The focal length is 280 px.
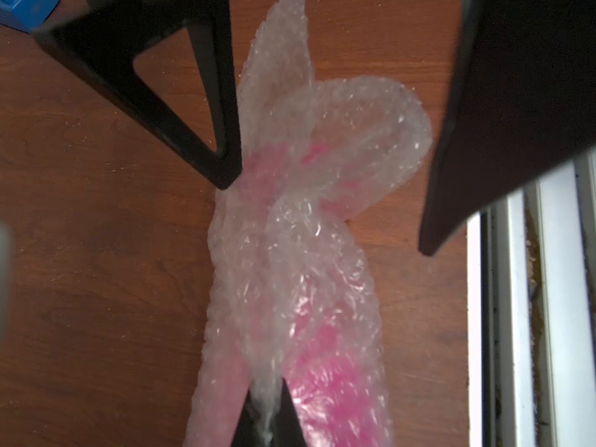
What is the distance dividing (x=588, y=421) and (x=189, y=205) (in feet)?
0.862

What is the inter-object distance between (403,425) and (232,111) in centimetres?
18.0

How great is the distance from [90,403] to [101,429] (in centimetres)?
1.7

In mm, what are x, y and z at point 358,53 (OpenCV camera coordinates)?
(48, -128, 235)

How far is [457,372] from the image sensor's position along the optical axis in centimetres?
17.1

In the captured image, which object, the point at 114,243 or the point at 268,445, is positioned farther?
the point at 114,243

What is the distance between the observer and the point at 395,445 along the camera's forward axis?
0.161 metres

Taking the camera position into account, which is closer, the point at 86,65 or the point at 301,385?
the point at 86,65

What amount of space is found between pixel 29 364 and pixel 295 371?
20.4cm

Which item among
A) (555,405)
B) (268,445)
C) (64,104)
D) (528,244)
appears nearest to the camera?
(268,445)

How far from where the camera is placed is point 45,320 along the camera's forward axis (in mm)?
189

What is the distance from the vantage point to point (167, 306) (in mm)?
187

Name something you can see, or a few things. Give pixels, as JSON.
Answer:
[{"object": "pink goblet", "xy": [331, 403]}, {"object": "bubble wrap", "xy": [352, 140]}]

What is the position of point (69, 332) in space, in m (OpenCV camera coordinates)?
(-0.162, 0.072, 0.186)

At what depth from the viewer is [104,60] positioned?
0.253ft

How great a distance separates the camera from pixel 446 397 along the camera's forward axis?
0.549 ft

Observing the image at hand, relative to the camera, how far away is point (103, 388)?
0.175 metres

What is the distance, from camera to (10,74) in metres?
0.259
